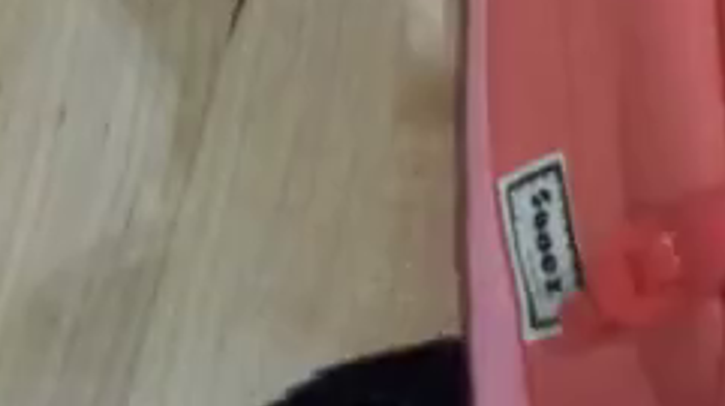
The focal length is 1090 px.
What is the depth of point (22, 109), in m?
0.266
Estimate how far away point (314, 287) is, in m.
0.265
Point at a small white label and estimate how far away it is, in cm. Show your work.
Location: (536, 203)
Opposite edges: (530, 164), (558, 333)
Size in pixels = √((558 − 530)² + (333 − 164)²) = 171 px
True size ≈ 3.8 cm
Depth = focal length × true size / size in pixels = 1090 × 3.8 / 171 = 24.2 cm
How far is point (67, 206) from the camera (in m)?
0.261
